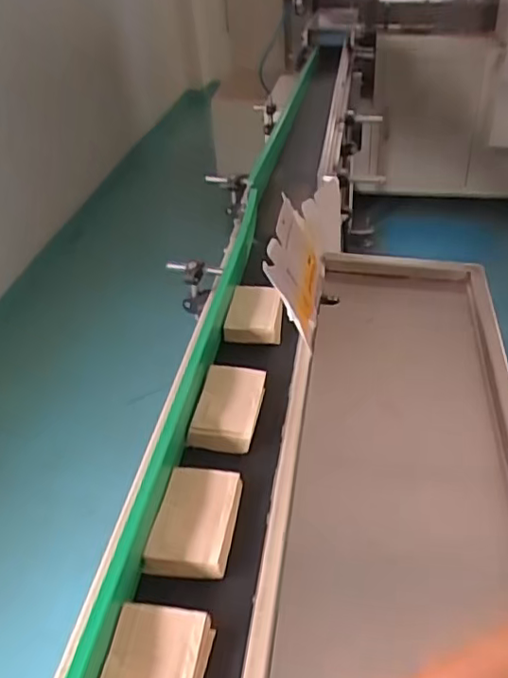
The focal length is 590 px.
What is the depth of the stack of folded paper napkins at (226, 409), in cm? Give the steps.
Edges: (238, 367), (217, 452)
Real span ≈ 10.2 cm
Span in the image = √((238 − 217)² + (452 − 367)²) = 88 px
Depth = focal length × real span ÷ span in the image = 590 × 10.2 ÷ 88 = 68.4 cm
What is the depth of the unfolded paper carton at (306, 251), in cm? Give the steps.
Edges: (338, 179), (296, 329)
Real span ≈ 23.7 cm
Span in the image = √((338 − 296)² + (329 − 179)²) = 156 px
Depth = focal length × real span ÷ span in the image = 590 × 23.7 ÷ 156 = 89.6 cm
